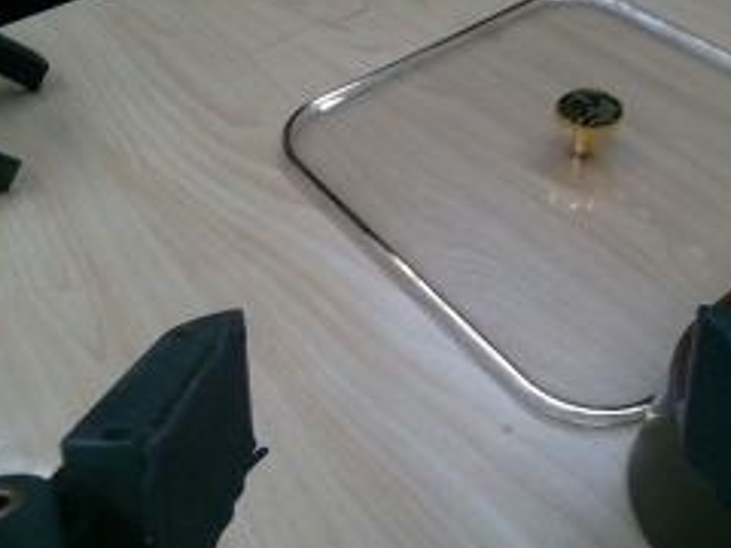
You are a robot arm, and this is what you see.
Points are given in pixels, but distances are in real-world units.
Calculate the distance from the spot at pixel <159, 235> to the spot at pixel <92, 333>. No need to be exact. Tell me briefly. It comes to 60 mm.
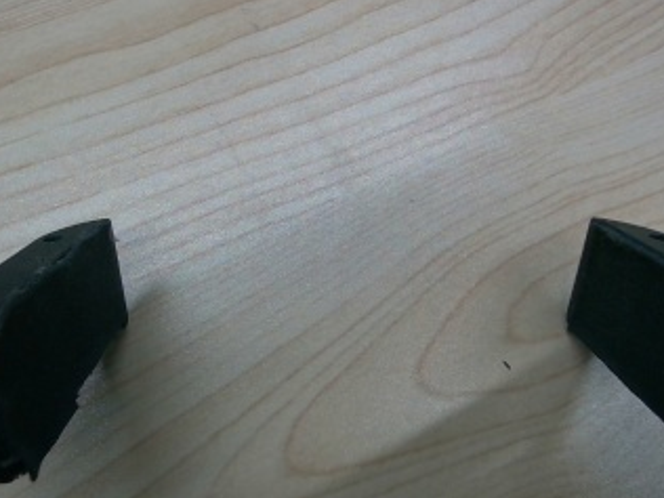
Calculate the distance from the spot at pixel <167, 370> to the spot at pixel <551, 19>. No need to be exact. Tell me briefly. It comes to 136 mm.
